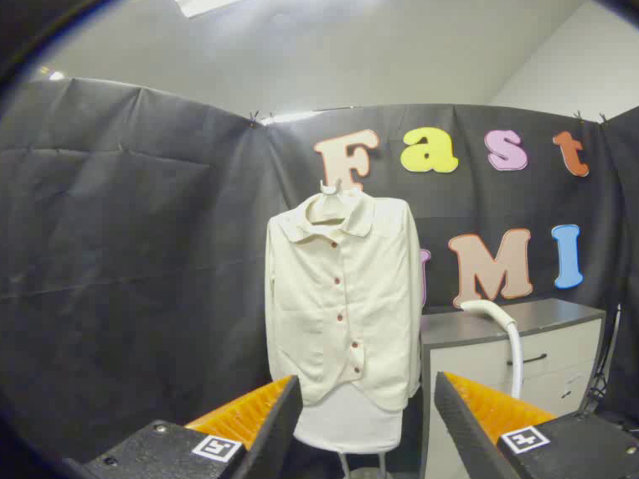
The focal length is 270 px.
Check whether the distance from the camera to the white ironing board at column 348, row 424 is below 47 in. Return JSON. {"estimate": true}
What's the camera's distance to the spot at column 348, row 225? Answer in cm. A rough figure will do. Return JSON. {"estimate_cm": 70}
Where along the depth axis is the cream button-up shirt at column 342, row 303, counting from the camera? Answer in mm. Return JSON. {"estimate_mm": 666}
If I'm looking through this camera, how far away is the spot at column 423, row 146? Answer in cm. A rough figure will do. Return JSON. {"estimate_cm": 103}
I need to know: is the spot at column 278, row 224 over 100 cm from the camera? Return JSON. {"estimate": false}
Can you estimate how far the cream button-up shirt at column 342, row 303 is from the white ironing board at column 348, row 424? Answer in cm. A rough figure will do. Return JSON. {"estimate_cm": 38}
